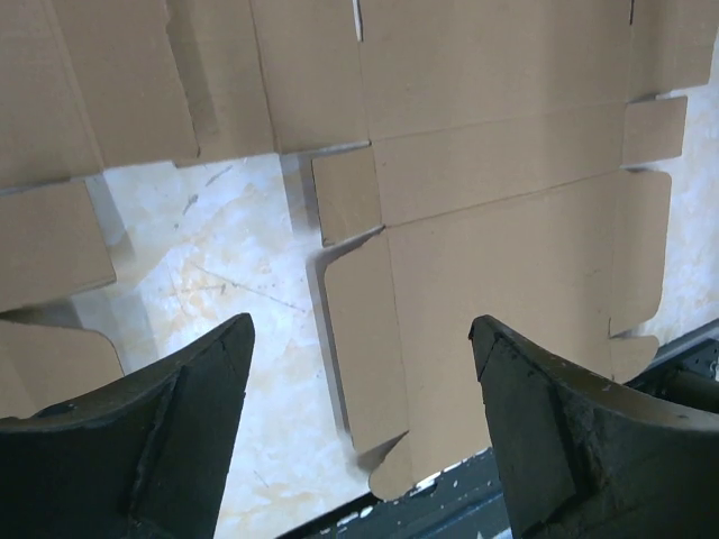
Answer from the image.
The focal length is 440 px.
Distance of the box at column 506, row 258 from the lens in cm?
37.2 cm
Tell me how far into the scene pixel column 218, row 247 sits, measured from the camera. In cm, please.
26.7 cm
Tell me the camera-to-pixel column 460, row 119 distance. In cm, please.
31.9 cm
